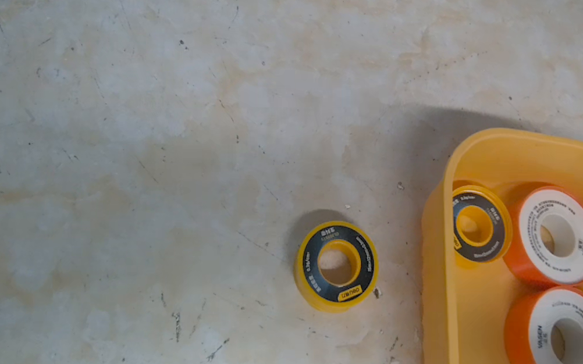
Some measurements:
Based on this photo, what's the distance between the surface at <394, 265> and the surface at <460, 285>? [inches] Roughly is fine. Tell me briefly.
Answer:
Best guess: 2 inches.
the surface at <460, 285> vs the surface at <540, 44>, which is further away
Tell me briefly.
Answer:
The surface at <540, 44>, by depth.
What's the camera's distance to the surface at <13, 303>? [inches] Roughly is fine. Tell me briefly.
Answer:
The surface at <13, 303> sits about 10 inches away.
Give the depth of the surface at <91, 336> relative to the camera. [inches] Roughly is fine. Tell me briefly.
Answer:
About 10 inches.
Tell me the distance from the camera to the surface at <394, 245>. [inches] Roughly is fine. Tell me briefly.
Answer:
It's 11 inches away.
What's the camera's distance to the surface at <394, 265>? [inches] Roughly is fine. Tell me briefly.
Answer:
Somewhere near 11 inches.
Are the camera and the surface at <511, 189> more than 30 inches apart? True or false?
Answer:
false
